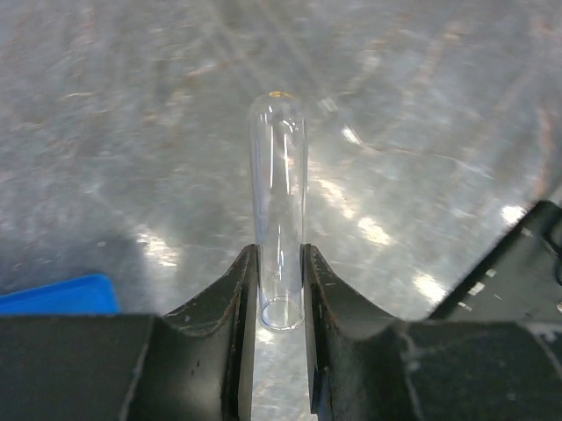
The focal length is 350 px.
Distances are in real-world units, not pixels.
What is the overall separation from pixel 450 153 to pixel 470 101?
0.042m

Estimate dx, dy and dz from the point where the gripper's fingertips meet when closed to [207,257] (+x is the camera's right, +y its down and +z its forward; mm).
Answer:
(-52, 13, 86)

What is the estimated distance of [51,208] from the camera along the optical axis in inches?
8.26

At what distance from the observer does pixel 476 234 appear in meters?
0.279

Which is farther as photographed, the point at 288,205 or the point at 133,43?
the point at 133,43

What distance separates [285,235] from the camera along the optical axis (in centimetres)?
14.7

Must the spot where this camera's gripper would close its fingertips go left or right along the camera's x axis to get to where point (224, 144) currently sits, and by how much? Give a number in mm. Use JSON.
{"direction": "left", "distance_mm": 39}

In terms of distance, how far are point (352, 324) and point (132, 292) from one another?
0.198 meters

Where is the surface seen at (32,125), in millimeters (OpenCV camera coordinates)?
(-150, -51, 201)

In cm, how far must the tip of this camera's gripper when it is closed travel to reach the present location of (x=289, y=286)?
1.6

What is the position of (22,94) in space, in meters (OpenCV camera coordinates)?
(-0.153, -0.068, 0.198)

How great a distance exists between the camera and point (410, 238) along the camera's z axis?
10.48 inches

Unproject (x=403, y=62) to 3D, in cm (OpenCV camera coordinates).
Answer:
(8.4, -10.6, 24.4)

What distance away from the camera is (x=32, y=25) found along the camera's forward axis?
0.194 metres

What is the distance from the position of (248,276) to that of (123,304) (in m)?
0.158

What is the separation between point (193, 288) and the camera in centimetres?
23.6

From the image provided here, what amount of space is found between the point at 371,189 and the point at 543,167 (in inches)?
6.13

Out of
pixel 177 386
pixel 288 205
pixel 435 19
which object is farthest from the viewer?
pixel 435 19

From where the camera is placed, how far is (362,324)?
0.069 meters

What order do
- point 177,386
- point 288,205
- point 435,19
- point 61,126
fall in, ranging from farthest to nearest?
point 435,19
point 61,126
point 288,205
point 177,386

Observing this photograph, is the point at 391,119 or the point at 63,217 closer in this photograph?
the point at 63,217

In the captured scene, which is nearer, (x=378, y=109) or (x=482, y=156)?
(x=378, y=109)

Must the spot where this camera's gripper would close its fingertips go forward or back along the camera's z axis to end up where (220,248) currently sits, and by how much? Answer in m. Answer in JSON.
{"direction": "forward", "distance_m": 0.087}

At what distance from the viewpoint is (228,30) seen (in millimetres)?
216

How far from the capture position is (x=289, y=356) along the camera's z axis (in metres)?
0.260

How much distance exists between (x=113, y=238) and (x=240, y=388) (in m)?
0.179

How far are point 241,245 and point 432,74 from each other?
0.185 meters
